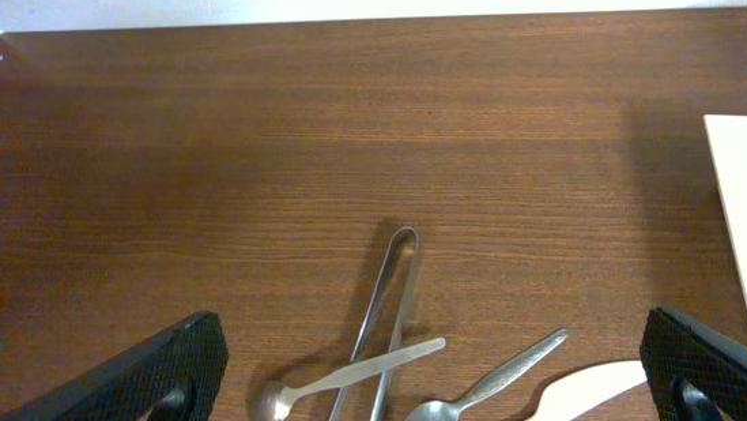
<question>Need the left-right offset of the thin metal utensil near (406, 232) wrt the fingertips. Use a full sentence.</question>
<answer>The side offset from the fingertips to the thin metal utensil near (406, 232) works out to 2.4 cm to the left.</answer>
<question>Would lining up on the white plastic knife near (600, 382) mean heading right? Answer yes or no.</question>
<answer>yes</answer>
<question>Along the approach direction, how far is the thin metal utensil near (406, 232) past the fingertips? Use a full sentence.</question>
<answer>Along the gripper's pointing direction, the thin metal utensil near (406, 232) lies ahead of the fingertips by 21.7 cm.</answer>
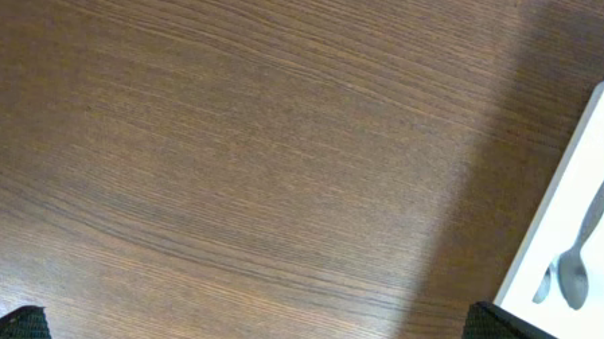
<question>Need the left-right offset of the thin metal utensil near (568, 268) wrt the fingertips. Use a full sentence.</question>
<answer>The side offset from the fingertips to the thin metal utensil near (568, 268) works out to 24.4 cm to the right.</answer>
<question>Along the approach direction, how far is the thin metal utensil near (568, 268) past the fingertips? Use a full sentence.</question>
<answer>Along the gripper's pointing direction, the thin metal utensil near (568, 268) lies ahead of the fingertips by 20.4 cm.</answer>
